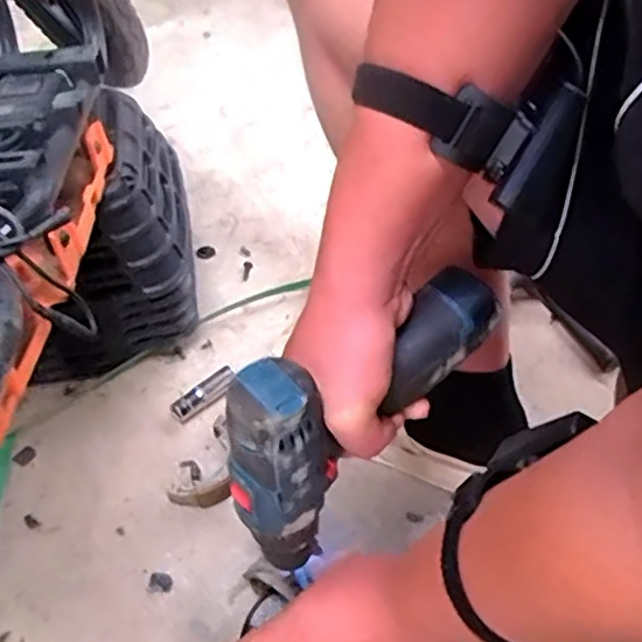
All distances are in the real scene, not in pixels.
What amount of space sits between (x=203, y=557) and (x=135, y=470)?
0.12 meters

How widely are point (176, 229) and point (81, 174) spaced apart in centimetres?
11.8

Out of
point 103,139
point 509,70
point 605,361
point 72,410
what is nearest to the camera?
point 509,70

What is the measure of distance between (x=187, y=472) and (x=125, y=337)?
16.6 cm

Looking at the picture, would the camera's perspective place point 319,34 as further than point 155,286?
No

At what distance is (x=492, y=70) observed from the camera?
323mm

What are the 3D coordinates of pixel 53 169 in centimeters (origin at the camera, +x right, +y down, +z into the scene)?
(-20.5, -11.6, 52.6)

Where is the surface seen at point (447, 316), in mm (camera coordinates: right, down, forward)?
(77, -2, 419)

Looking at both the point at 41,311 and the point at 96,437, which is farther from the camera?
the point at 96,437

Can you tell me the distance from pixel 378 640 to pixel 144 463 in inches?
13.28

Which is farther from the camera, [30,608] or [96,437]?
[96,437]

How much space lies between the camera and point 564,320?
0.87m

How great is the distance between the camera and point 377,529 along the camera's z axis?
638mm

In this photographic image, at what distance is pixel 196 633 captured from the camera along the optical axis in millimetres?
562

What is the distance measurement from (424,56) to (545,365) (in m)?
0.56

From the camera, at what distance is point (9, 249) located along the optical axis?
46.5 cm

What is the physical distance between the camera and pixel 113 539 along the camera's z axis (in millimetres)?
615

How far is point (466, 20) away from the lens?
1.020ft

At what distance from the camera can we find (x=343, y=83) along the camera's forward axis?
0.47 metres

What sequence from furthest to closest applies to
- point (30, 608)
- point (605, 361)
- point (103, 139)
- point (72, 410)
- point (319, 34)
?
1. point (605, 361)
2. point (72, 410)
3. point (103, 139)
4. point (30, 608)
5. point (319, 34)

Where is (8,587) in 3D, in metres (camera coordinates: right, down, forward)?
(-0.264, 0.225, 0.580)

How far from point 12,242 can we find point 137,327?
0.913 feet

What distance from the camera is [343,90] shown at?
1.558 ft
